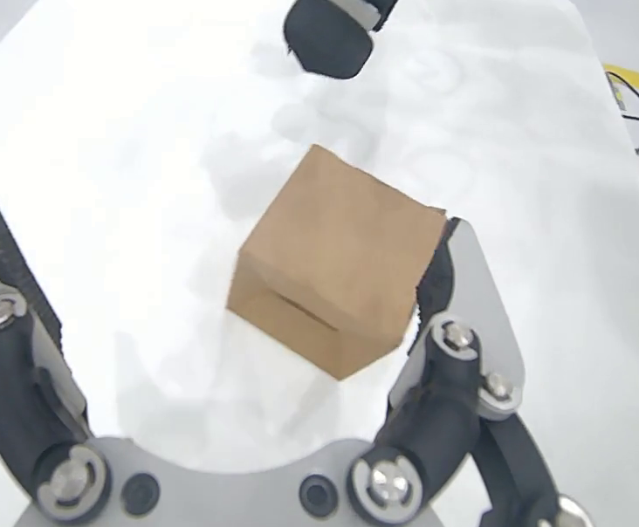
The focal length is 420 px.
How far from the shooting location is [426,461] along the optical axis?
0.236 feet

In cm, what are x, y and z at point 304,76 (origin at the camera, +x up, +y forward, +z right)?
(17.1, 36.9, -1.2)

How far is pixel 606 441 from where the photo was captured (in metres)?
0.297

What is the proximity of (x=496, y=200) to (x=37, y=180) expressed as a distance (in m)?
0.355

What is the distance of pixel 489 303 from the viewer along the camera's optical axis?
105 mm

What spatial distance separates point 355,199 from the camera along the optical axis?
0.714 feet

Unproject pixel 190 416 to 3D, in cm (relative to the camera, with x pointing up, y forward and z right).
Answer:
(-8.3, 23.0, -6.9)

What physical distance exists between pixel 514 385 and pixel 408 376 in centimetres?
2.0

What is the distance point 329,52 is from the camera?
262 mm

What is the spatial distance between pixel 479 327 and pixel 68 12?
42.8 centimetres

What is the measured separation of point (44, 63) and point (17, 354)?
0.339m

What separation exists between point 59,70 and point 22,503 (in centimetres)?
30.7

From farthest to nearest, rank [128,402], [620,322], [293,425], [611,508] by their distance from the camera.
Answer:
[620,322]
[611,508]
[293,425]
[128,402]

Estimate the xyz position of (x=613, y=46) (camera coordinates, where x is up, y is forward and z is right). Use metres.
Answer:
(0.838, 1.688, 1.146)

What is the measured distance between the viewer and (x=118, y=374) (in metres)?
0.226

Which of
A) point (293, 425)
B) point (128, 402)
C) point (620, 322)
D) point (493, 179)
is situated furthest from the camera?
point (493, 179)

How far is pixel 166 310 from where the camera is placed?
249mm

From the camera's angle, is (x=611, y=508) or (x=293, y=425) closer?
(x=293, y=425)

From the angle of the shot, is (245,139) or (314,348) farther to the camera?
(245,139)

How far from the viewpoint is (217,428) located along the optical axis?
0.759 ft

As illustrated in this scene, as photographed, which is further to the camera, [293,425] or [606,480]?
[606,480]

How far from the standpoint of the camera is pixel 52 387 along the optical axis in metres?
0.075

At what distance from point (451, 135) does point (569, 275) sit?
0.143m
